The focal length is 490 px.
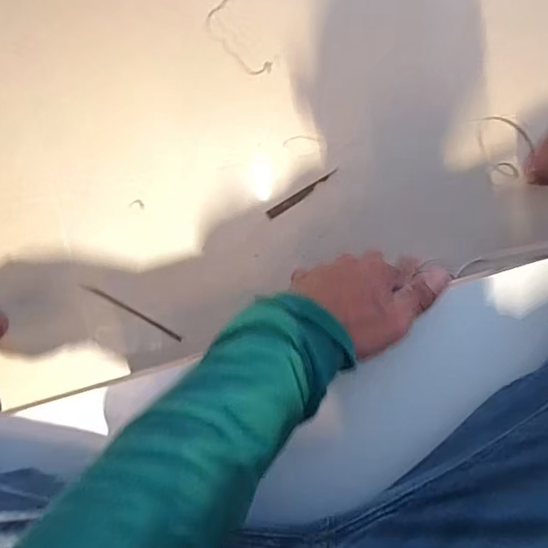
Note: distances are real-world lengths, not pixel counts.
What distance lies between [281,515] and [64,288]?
543 millimetres

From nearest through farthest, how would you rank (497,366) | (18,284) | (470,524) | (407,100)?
1. (470,524)
2. (497,366)
3. (407,100)
4. (18,284)

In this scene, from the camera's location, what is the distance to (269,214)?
764 mm

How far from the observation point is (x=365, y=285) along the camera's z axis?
1.211ft

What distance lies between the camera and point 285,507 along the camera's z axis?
0.433m

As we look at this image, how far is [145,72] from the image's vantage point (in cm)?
76.2

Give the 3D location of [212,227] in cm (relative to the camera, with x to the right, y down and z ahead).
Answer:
(-9.3, -7.5, 77.3)

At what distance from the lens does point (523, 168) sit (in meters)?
0.711

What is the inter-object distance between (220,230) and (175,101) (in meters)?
0.205

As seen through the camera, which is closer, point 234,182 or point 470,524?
point 470,524

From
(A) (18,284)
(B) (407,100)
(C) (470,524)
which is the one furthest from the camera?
(A) (18,284)

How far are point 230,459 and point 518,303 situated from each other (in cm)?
28.1

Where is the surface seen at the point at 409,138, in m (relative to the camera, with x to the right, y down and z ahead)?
(0.210, -0.211, 0.734)

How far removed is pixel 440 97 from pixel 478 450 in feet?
1.765

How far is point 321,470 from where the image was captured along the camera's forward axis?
1.458ft

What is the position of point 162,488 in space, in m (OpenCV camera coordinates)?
(-0.055, 0.108, 0.266)

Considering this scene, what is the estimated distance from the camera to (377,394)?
0.452 meters

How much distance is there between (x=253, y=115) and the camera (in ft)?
2.404

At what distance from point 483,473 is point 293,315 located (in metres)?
0.178

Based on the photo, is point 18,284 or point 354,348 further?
point 18,284

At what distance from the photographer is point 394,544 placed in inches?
13.66

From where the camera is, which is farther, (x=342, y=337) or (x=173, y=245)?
(x=173, y=245)

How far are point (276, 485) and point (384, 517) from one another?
0.339 ft
